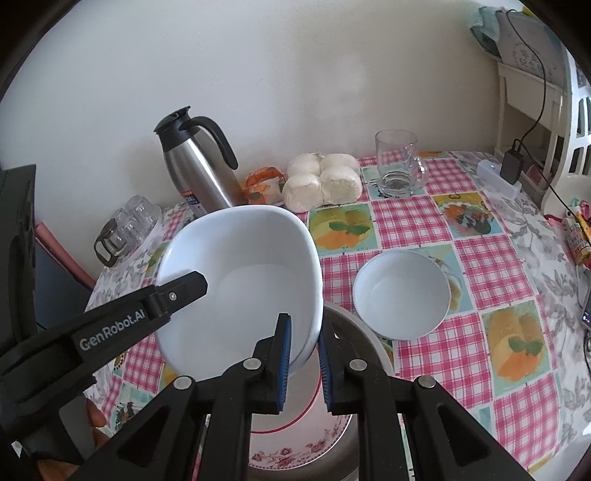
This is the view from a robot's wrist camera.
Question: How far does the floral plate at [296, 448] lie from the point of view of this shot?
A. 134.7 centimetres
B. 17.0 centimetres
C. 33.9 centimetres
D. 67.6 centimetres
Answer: B.

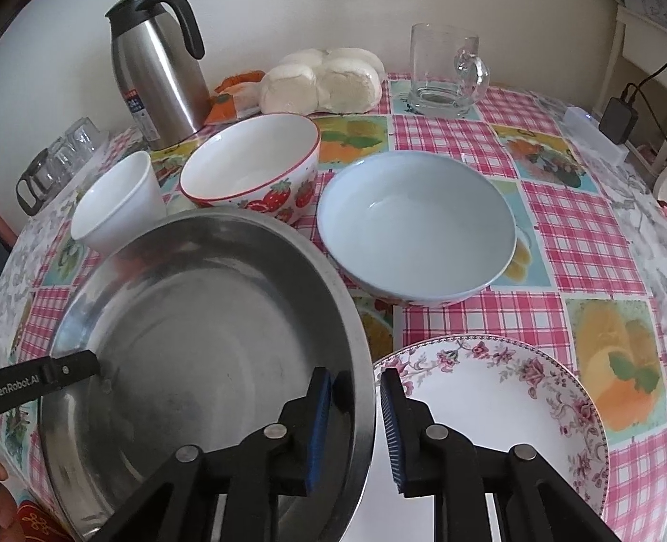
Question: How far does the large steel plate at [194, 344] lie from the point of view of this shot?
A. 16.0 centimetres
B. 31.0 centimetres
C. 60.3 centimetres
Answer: A.

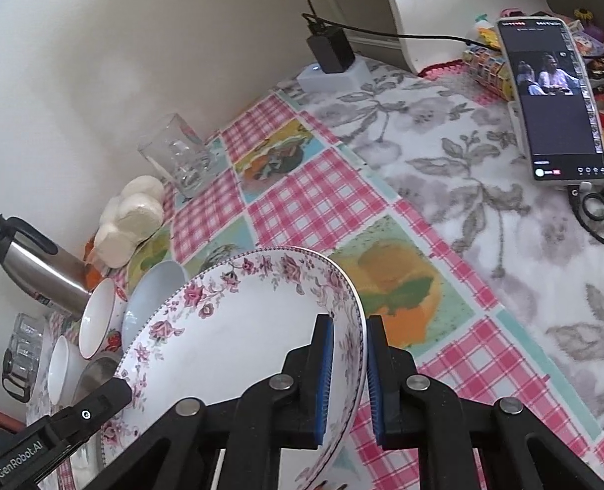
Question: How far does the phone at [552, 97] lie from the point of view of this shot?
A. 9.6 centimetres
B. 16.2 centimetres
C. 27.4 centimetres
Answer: B.

